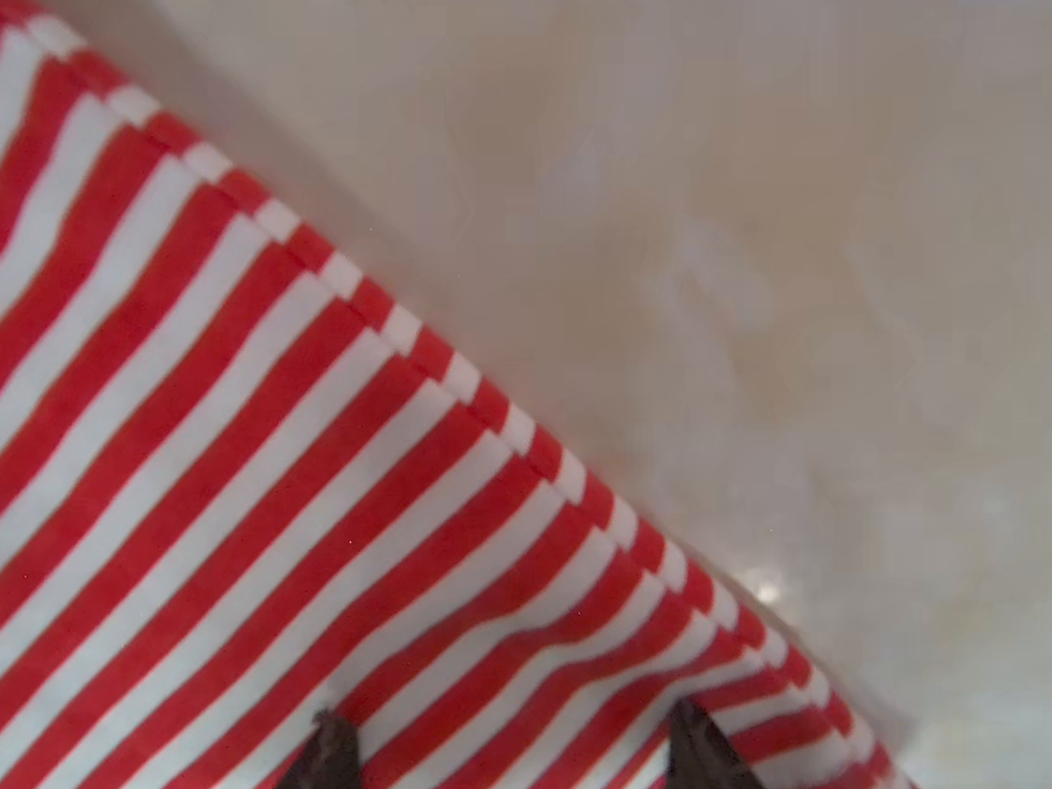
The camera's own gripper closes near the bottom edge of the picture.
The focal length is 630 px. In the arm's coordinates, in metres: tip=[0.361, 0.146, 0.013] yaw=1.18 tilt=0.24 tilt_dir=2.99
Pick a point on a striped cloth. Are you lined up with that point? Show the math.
Striped cloth: pixel (85, 495)
Where the gripper would land: (506, 747)
Offset right in the picture ≈ -0.056 m
Offset up in the picture ≈ 0.039 m
Picture right, in the arm's axes = (cos(yaw), sin(yaw)) = (cos(1.18), sin(1.18)) = (0.381, 0.925)
Picture up, in the arm's axes = (-sin(yaw), cos(yaw)) = (-0.925, 0.381)
Move = offset right × picture right + offset up × picture up = -0.056 × (0.381, 0.925) + 0.039 × (-0.925, 0.381) = (-0.057, -0.037) m
Goal = tip + move = (0.361, 0.146) + (-0.057, -0.037) = (0.304, 0.109) m
Length of the move = √((-0.057)² + (-0.037)²) = 0.068 m
Lined up (within 0.02 m)? 0.068 ≥ 0.02, so no
